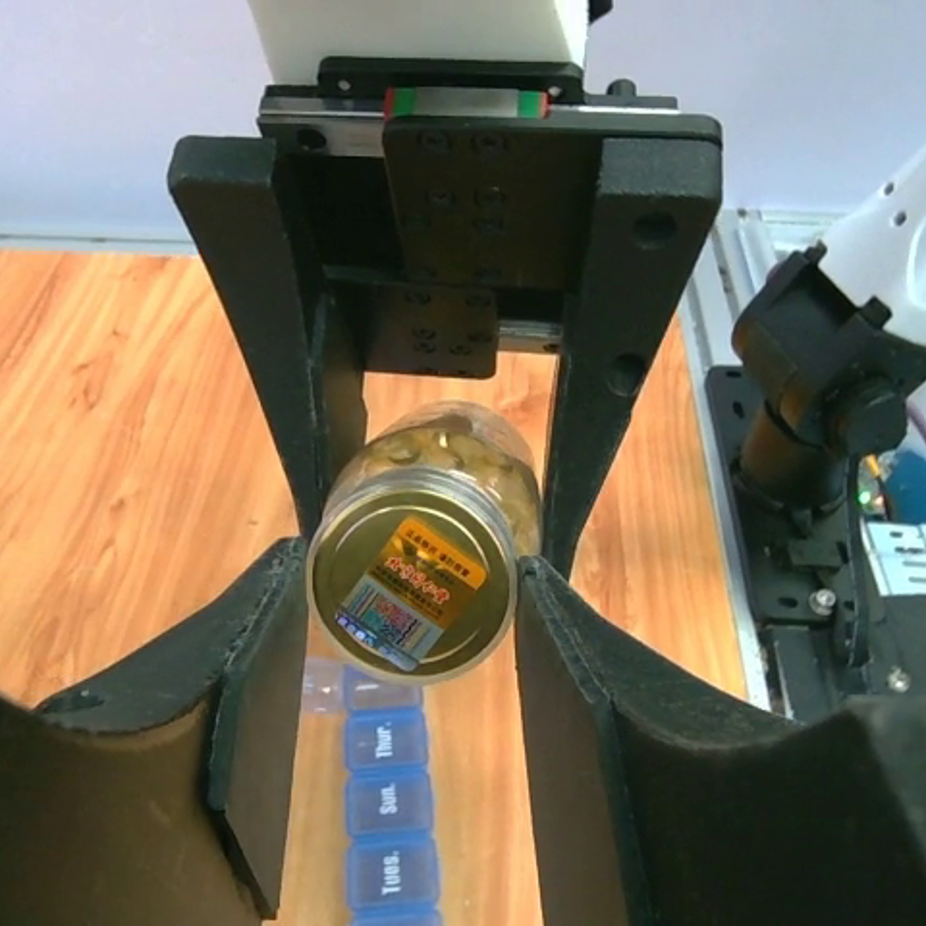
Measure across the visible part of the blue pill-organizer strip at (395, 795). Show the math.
Actual span ≈ 3.8 cm
Edges: (345, 797), (430, 795)
Span in the image = √((430 − 345)² + (797 − 795)²) = 85 px
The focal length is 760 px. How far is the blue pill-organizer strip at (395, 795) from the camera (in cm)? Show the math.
Distance from the camera = focal length × actual span / span in the image = 760 × 3.8 / 85 = 34.0 cm
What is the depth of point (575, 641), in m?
0.096
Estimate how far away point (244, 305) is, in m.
0.156
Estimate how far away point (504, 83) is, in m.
0.138
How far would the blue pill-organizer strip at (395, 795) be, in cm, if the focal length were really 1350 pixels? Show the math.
Distance from the camera = focal length × actual span / span in the image = 1350 × 3.8 / 85 = 60.4 cm
